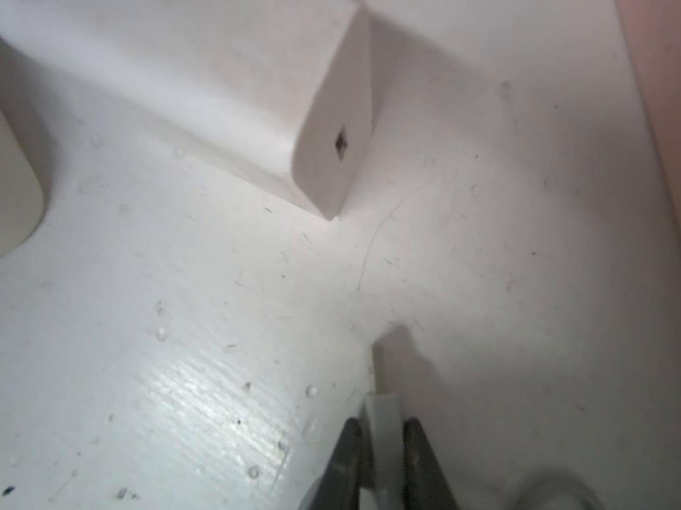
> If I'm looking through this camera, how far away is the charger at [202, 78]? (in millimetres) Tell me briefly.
Seen from the camera, the charger at [202, 78] lies at a depth of 52 millimetres.
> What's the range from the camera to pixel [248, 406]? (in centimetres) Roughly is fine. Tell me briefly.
From where the picture was taken, pixel [248, 406] is about 10 centimetres away.
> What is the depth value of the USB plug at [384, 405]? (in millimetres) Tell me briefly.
From where the picture was taken, the USB plug at [384, 405] is about 86 millimetres away.
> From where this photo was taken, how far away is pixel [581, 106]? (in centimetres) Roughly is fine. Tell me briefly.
Pixel [581, 106] appears at a camera distance of 9 centimetres.
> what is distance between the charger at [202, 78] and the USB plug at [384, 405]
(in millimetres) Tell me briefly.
The charger at [202, 78] and the USB plug at [384, 405] sit about 81 millimetres from each other.
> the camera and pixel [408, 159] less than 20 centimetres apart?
Yes.
